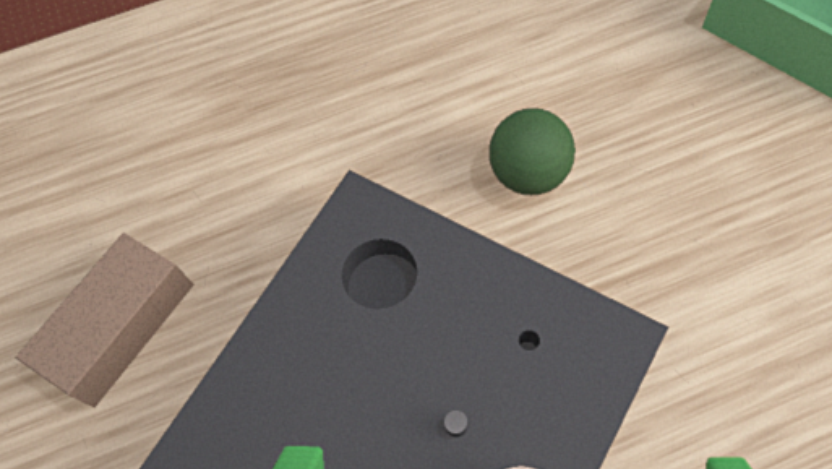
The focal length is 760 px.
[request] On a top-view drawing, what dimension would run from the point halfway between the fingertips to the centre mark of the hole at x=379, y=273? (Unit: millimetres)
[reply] 121mm
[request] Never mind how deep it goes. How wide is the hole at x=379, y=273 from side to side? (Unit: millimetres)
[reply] 34mm
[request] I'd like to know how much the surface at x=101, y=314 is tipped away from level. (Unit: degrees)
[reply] 0°
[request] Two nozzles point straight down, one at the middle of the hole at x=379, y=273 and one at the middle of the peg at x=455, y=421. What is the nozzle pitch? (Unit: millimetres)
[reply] 76mm
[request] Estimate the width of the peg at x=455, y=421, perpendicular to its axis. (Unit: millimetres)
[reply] 9mm
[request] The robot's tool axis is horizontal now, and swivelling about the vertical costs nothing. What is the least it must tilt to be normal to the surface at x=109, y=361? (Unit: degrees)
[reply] 1°
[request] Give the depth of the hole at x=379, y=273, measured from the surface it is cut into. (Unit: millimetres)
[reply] 17mm
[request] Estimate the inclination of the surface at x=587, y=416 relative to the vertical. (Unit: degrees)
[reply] 90°
